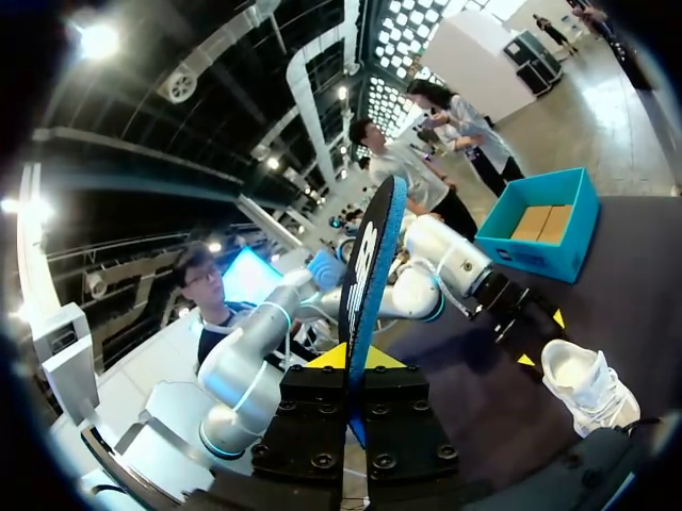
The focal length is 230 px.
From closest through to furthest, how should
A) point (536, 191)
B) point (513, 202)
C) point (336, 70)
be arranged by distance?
point (536, 191), point (513, 202), point (336, 70)

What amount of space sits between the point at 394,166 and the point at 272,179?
6.086 meters

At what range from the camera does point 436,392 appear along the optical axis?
0.556 m

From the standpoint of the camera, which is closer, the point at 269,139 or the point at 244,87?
the point at 244,87

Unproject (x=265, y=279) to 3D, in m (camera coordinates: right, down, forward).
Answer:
(-0.799, 0.157, 1.879)

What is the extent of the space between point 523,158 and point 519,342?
3292 millimetres

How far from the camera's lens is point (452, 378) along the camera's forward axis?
0.546m

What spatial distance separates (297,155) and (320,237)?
2.792 meters

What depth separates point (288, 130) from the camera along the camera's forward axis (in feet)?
17.173

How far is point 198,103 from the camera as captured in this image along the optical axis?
2.512 meters

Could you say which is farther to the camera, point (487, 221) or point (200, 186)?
point (200, 186)

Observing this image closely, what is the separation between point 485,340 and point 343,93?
7098 millimetres

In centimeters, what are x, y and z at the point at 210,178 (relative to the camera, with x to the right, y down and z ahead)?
(-359.6, -206.6, 442.4)

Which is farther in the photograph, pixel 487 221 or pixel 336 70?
pixel 336 70

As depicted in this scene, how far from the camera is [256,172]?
18.411ft

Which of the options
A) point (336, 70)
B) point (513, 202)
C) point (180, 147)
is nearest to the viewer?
point (513, 202)

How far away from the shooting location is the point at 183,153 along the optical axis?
3.117 meters

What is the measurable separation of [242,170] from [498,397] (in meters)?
6.494

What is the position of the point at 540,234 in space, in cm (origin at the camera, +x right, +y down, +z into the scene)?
(61.9, -9.1, 56.1)

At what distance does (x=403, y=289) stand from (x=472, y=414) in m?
0.376

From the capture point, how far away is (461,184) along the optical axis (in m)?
3.992

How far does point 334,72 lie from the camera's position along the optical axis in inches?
174.37

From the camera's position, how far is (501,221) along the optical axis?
2.288 ft
